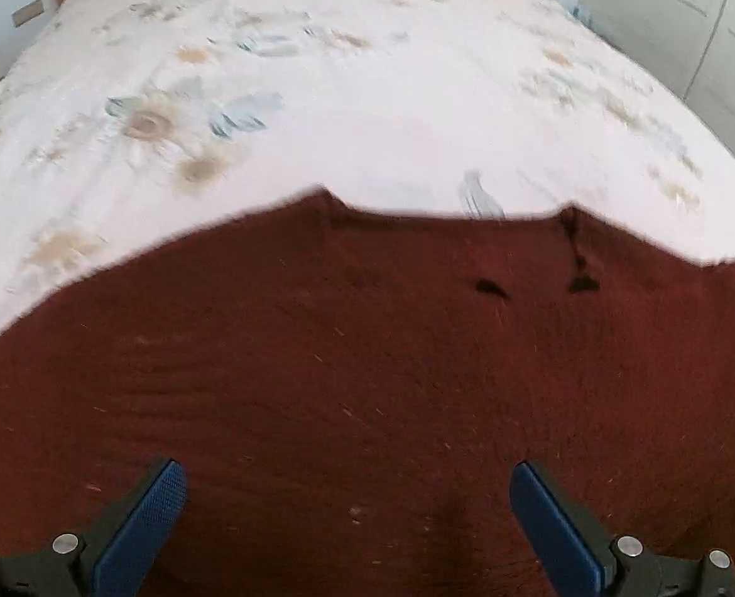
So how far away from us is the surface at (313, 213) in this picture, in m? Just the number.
0.210
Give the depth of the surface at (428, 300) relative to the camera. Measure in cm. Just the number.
19.6
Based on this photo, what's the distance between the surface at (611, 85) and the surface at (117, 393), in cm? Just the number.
77.7
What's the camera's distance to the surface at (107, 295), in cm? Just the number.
17.7
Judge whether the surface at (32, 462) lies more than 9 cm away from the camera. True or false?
True.
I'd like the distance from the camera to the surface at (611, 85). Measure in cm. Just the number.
50.0
